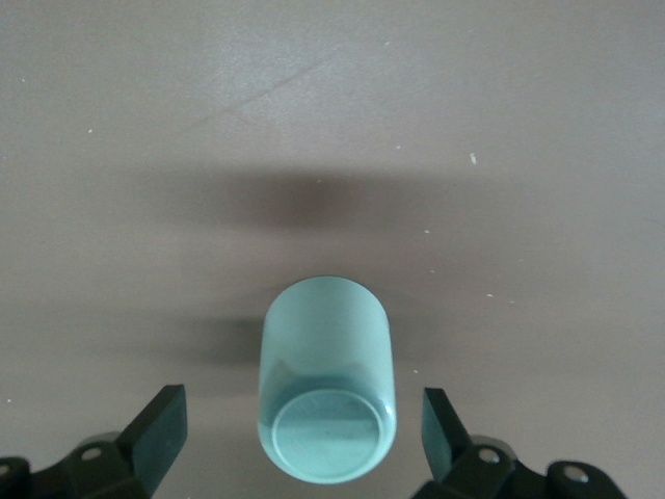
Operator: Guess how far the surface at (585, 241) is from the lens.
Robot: It's 22.7 centimetres away.
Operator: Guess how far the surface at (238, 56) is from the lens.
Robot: It's 19.5 centimetres away.
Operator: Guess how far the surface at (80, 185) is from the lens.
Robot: It's 20.9 centimetres away.
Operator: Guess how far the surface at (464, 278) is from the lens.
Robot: It's 23.0 centimetres away.
